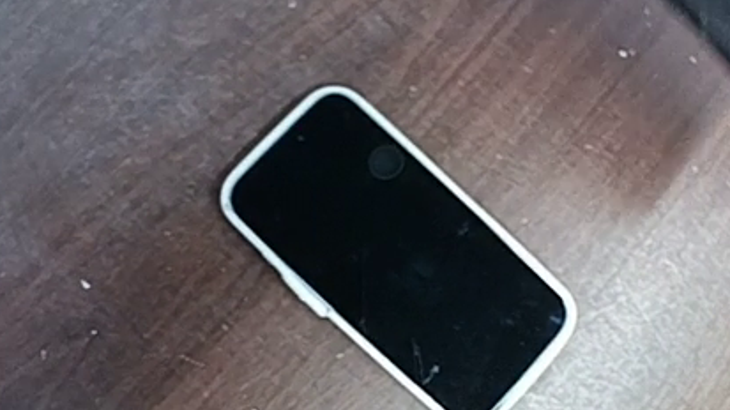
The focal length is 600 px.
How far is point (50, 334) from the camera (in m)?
0.234
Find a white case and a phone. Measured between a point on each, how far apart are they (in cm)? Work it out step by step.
White case: pixel (304, 292), depth ≈ 23.9 cm
Phone: pixel (375, 239), depth ≈ 24.4 cm
Difference across the image ≈ 3.6 cm
Depth difference = 24.4 − 23.9 = 0.5 cm
Straight-line distance = √(difference across the image² + depth difference²) = √(3.6² + 0.5²) = 3.6 cm
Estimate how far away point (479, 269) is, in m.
0.245
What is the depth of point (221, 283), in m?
0.246
